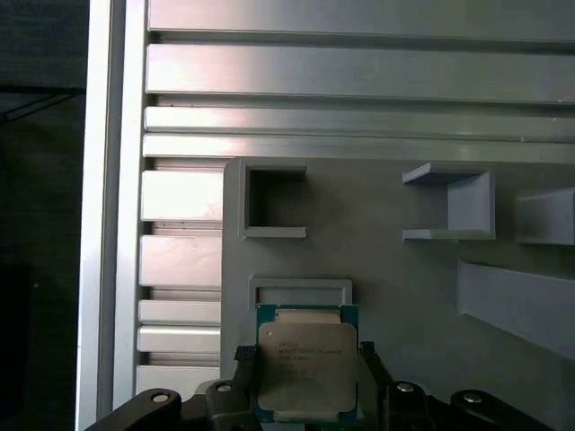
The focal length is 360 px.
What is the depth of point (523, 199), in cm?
21.0
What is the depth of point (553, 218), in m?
0.19
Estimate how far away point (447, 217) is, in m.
0.21
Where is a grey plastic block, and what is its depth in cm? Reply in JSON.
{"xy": [545, 213], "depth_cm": 19.2}
